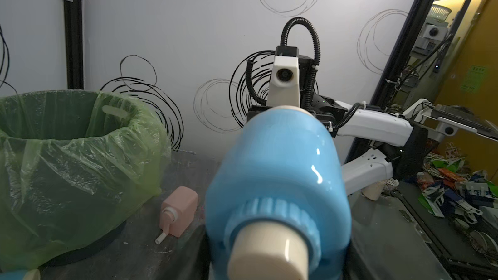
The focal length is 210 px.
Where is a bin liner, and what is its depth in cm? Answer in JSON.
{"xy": [74, 151], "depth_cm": 28.3}
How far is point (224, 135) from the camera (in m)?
0.790
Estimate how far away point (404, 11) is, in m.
0.665
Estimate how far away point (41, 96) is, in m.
0.373
